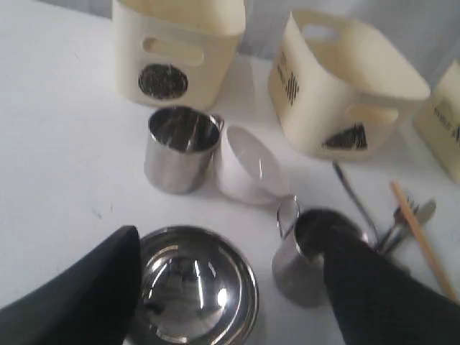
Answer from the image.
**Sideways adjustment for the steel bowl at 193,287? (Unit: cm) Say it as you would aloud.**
Three centimetres left

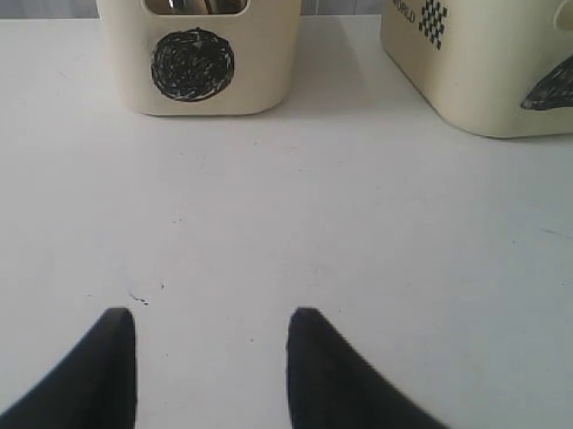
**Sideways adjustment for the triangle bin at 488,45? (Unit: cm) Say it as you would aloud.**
Twenty centimetres right

